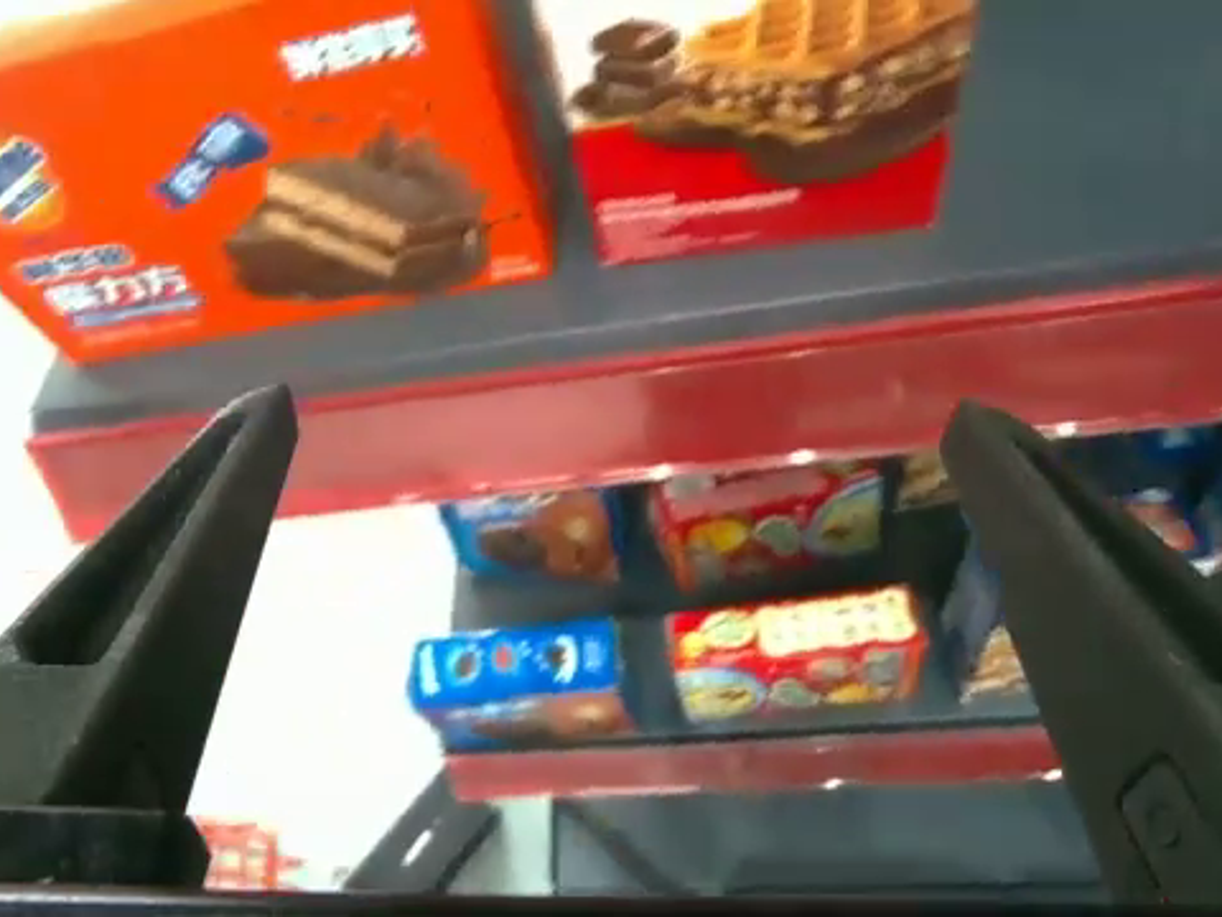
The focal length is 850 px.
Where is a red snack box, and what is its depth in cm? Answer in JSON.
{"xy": [782, 658], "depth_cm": 49.8}
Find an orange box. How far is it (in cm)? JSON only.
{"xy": [204, 169], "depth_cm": 21.0}
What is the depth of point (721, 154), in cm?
20.8
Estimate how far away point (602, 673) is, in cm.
50.6
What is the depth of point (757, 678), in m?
0.52
